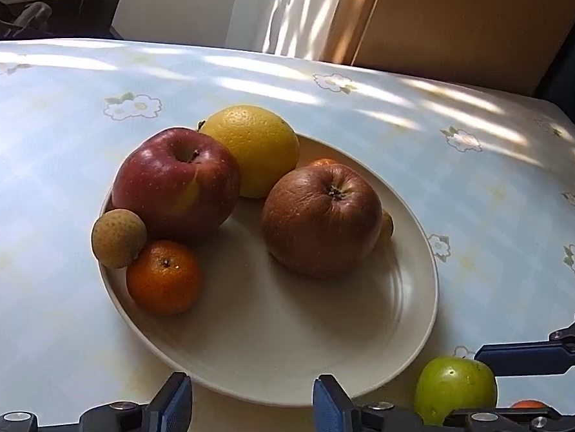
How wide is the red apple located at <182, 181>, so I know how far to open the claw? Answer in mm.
58 mm.
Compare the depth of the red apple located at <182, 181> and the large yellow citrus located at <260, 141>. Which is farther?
The large yellow citrus.
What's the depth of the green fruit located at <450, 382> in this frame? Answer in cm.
22.1 cm.
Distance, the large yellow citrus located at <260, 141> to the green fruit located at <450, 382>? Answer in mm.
169 mm.
